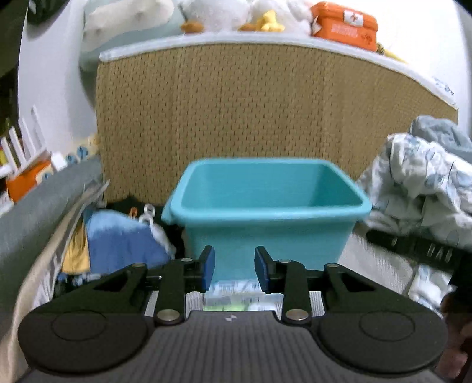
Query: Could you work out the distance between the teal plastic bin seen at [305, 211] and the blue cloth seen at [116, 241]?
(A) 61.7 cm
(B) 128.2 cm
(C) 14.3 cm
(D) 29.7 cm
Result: (D) 29.7 cm
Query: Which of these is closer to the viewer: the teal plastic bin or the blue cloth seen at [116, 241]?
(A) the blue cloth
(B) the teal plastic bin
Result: (B) the teal plastic bin
